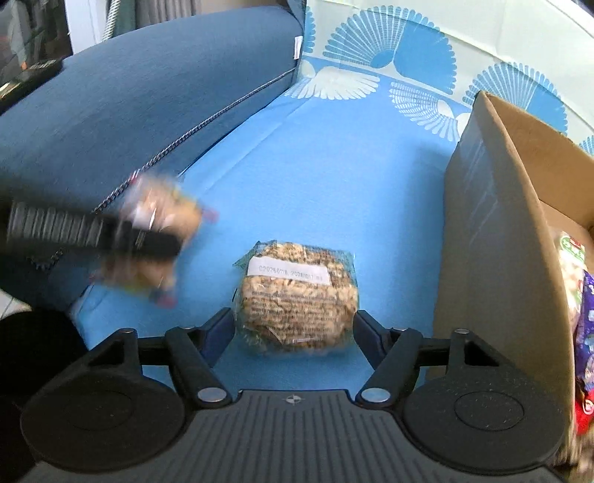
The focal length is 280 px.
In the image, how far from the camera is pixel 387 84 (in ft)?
1.536

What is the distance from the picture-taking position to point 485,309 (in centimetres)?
12.0

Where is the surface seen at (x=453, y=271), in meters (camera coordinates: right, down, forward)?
(0.123, 0.017, 0.190)

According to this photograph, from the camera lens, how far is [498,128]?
0.501ft

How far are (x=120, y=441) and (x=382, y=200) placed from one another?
293mm

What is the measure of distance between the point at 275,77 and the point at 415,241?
0.376 m

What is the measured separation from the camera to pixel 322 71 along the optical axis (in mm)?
499

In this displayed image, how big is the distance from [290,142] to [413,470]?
1.178 feet

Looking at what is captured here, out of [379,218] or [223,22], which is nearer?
[379,218]

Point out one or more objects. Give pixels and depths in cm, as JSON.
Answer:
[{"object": "open cardboard box", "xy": [493, 223], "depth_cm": 13.8}, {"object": "dark blue cushion", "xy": [149, 85], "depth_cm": 21.0}, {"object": "bright blue cloth", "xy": [319, 178], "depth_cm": 29.9}]

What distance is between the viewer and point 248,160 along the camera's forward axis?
31.8 cm

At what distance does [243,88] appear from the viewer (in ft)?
1.168

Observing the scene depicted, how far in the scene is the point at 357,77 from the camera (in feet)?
1.580

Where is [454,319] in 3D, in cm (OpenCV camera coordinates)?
(10.5, 4.6, 15.7)

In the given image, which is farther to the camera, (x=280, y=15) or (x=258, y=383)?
(x=280, y=15)

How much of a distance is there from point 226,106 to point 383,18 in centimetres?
37.6

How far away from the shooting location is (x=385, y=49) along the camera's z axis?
42.6 centimetres

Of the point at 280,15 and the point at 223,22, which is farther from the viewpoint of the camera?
the point at 280,15
